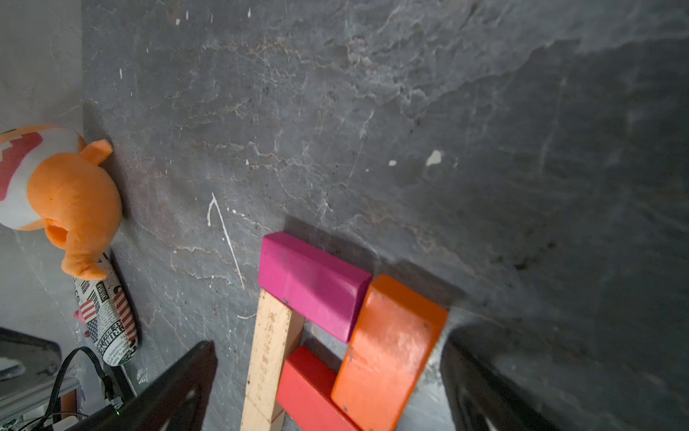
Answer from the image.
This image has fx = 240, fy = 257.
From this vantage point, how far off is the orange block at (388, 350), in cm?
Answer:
Its depth is about 9.5cm.
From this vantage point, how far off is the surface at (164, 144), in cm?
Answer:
Its depth is about 21.5cm.
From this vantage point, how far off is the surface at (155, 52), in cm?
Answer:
Its depth is about 20.8cm.
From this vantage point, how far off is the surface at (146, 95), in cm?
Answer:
Its depth is about 22.6cm.
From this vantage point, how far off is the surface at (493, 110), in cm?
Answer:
Its depth is about 8.0cm.
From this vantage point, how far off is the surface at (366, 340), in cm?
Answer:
Its depth is about 9.9cm.
